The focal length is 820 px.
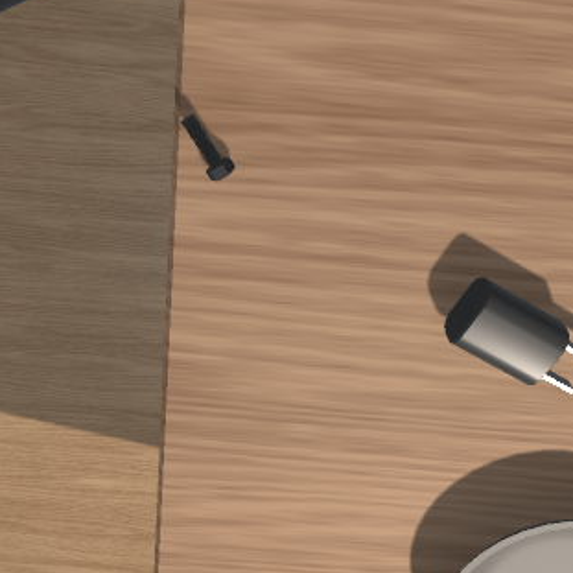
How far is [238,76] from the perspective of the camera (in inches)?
9.70

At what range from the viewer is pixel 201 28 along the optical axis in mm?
240

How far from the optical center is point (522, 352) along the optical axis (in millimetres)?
271

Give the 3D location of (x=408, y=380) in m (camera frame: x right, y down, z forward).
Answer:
(0.043, 0.033, 0.296)

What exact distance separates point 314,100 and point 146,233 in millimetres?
832

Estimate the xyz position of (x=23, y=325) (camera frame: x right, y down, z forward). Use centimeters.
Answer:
(-35.7, 5.1, 111.8)

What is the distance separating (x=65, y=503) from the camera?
1255mm

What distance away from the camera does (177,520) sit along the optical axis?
12.71 inches

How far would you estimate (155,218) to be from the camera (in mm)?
1050

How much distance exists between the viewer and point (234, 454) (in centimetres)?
30.9

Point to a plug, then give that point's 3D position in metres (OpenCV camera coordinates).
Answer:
(511, 334), at (0.072, 0.015, 0.268)

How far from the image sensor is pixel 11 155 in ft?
3.315

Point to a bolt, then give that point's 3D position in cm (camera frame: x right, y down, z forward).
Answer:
[209, 150], at (-2.4, -4.2, 25.1)
